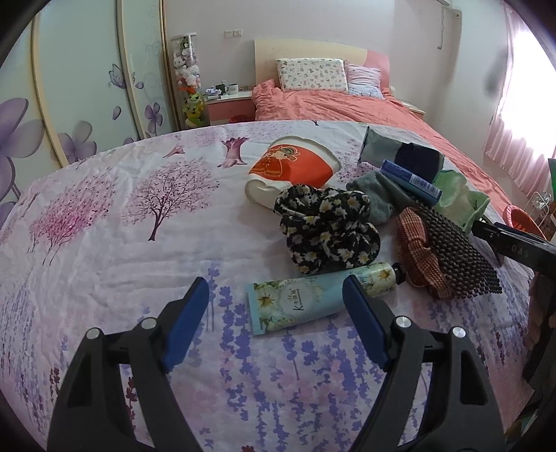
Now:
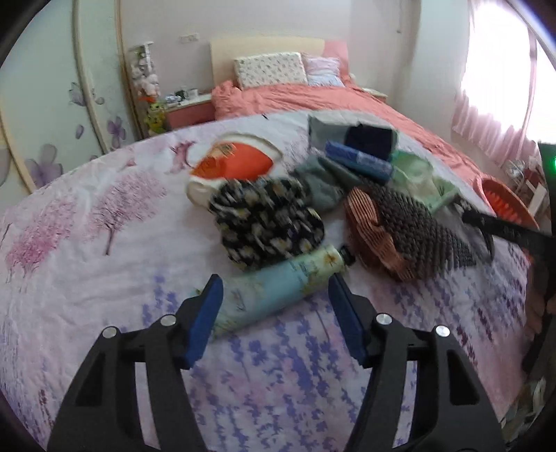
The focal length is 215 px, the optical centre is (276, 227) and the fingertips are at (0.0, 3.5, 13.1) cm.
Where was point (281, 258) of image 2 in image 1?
[343, 267]
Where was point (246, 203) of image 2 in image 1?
[318, 210]
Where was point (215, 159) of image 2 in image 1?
[278, 160]
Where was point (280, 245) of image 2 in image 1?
[345, 255]
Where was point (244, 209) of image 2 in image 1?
[315, 216]
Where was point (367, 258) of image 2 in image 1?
[413, 275]
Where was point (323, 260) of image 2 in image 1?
[379, 274]
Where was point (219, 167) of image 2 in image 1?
[282, 169]
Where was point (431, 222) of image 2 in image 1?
[469, 248]
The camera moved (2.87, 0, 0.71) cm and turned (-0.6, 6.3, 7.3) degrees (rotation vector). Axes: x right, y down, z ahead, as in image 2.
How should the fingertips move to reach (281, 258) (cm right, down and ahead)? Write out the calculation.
Same point in image 1: (343, 267)
Lens distortion: small
Without the rotation = (343, 267) rotated by (0.6, -6.3, -7.3) degrees = (322, 256)
Parallax in x = 322 - 281 = 41 px
Pixels from centre = 322 - 276 = 46 px
Depth = (focal length * move right - pixels from centre * move ahead) / parallax = (215 * 2.87 - 46 * 0.71) / 41 = (617.05 - 32.66) / 41 = 584.39 / 41 = 14.3 cm
Right of the camera = (x - centre x) * depth / focal length = (281 - 276) * 14.3 / 215 = 0.3 cm
Down from the camera = (y - centre y) * depth / focal length = (258 - 227) * 14.3 / 215 = 2.1 cm
Offset = (right, down, depth) - fingertips = (0.3, 2.1, 14.3) - (0.0, 3.5, 13.1) = (0.3, -1.4, 1.2) cm
Between the fingers? maybe
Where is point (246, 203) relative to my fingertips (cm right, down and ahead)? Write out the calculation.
Same point in image 1: (318, 210)
Lens distortion: small
Without the rotation = (318, 210) rotated by (0.6, -6.3, -7.3) degrees = (291, 204)
Parallax in x = 291 - 246 = 45 px
Pixels from centre = 291 - 276 = 15 px
Depth = (focal length * move right - pixels from centre * move ahead) / parallax = (215 * 2.87 - 15 * 0.71) / 45 = (617.05 - 10.65) / 45 = 606.4 / 45 = 13.5 cm
Right of the camera = (x - centre x) * depth / focal length = (246 - 276) * 13.5 / 215 = -1.9 cm
Down from the camera = (y - centre y) * depth / focal length = (203 - 227) * 13.5 / 215 = -1.5 cm
Offset = (right, down, depth) - fingertips = (-1.9, -1.5, 13.5) - (0.0, 3.5, 13.1) = (-1.9, -5.0, 0.4) cm
Between the fingers? no
